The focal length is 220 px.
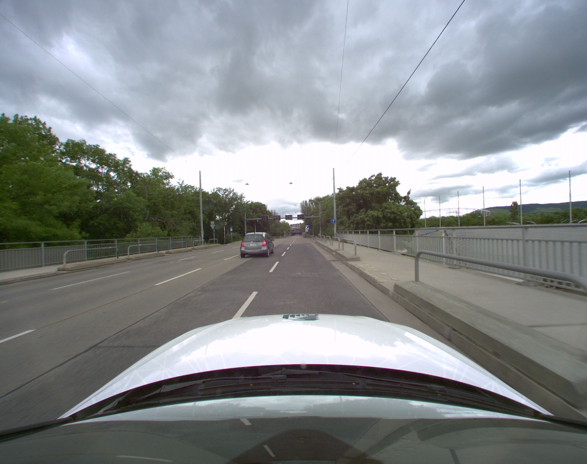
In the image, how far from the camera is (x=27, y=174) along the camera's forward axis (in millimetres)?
13409

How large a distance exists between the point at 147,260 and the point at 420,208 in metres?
24.8

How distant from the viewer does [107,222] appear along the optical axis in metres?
23.3

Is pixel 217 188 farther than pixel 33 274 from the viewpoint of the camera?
Yes

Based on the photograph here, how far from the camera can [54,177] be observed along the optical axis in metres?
13.3

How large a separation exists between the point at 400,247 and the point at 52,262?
738 inches

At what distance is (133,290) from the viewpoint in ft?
19.6

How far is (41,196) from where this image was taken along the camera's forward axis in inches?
559

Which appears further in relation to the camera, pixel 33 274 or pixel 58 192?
pixel 58 192

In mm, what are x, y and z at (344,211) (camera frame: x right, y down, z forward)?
(6086, -2469, 28439)

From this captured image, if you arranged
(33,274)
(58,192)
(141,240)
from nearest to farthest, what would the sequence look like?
(33,274), (58,192), (141,240)

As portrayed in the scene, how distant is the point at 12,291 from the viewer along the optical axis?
6679 millimetres

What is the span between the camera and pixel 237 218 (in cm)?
5755

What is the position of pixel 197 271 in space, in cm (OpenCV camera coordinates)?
(-399, 162, 875)

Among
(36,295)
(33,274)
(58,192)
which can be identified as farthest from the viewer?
(58,192)

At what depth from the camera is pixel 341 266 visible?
9.32 metres

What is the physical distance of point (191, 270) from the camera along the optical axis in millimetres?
9054

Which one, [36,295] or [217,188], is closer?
[36,295]

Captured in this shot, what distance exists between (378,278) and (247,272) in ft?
15.5

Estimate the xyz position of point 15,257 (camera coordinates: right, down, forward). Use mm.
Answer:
(-13547, 1248, 10547)

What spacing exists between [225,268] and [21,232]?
12.3 metres

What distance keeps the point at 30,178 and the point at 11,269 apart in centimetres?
855

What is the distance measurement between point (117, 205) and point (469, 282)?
91.6 ft
